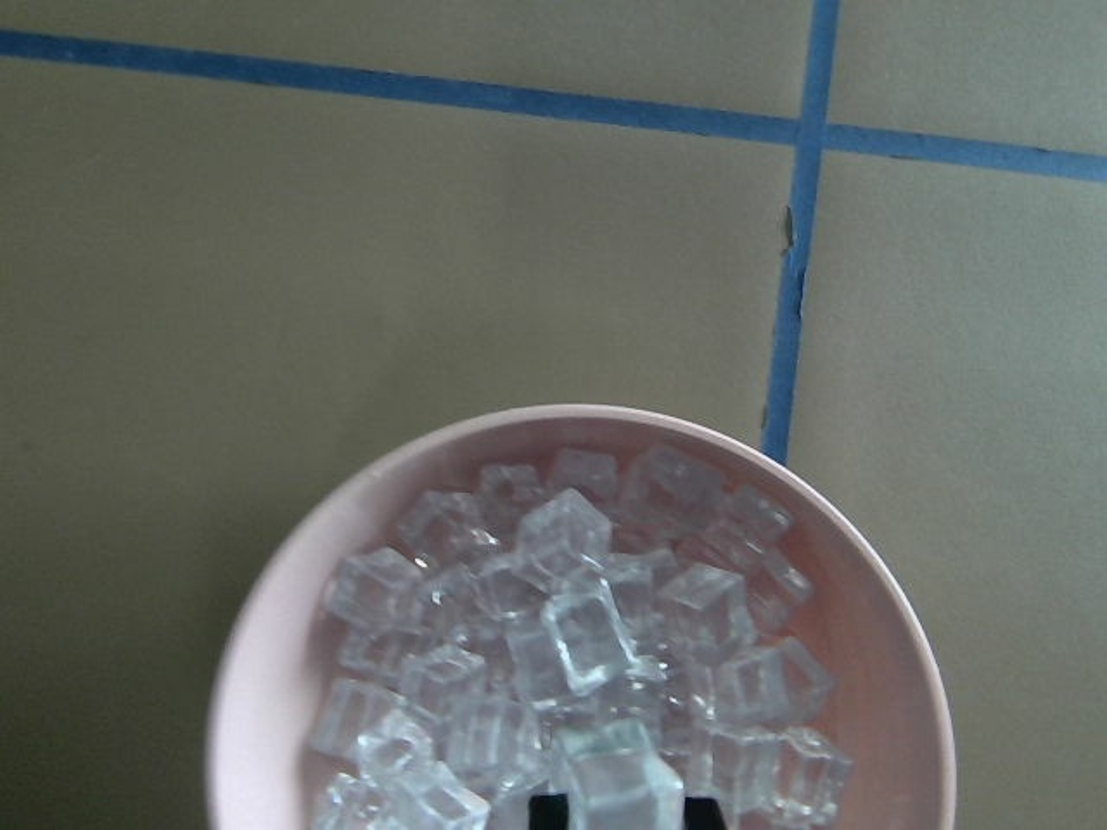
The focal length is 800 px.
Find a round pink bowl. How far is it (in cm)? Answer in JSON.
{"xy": [886, 716], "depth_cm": 23.7}
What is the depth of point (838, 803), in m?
0.257
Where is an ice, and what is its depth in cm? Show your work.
Pixel: (371, 583)
Opposite edges: (349, 621), (392, 550)
Size in the image = sqrt((392 - 349)^2 + (621 - 550)^2) = 83 px
True size ≈ 2.6 cm
Depth = focal length * true size / size in the image = 800 * 2.6 / 83 = 25.1 cm
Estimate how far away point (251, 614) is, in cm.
21.3
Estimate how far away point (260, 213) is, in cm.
31.4
